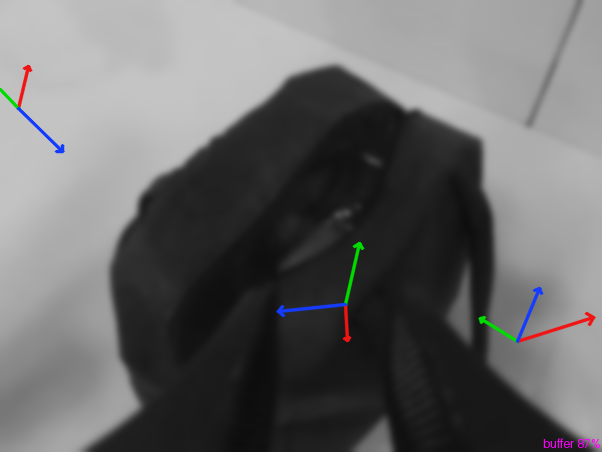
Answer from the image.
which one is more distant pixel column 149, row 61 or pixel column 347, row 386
Pixel column 149, row 61
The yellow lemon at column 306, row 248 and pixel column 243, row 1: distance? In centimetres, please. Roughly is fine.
53 centimeters
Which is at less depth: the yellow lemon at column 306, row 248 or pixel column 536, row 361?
The yellow lemon at column 306, row 248
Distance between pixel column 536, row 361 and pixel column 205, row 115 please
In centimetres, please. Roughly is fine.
39 centimeters
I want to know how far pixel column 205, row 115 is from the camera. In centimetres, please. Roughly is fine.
63 centimeters
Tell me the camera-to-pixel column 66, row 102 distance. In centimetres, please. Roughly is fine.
64 centimeters
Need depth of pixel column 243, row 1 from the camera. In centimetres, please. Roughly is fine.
76 centimeters
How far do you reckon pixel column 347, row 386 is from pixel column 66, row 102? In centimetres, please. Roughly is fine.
47 centimeters
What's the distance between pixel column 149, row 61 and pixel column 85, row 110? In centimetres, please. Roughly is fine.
10 centimeters
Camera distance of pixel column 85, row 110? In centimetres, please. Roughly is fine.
63 centimeters
